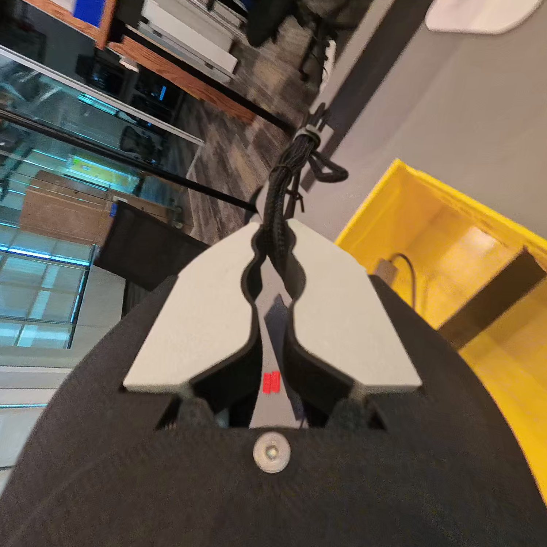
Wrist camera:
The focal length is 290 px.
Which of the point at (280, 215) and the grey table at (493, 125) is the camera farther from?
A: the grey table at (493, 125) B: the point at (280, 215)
A: the grey table at (493, 125)
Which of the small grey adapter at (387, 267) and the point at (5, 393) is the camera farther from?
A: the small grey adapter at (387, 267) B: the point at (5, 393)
B: the point at (5, 393)
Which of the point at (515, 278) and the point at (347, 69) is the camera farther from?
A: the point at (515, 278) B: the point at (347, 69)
B: the point at (347, 69)
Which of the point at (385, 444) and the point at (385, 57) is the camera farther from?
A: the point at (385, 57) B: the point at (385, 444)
A: the point at (385, 57)
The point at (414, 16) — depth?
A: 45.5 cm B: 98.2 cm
A: 45.5 cm
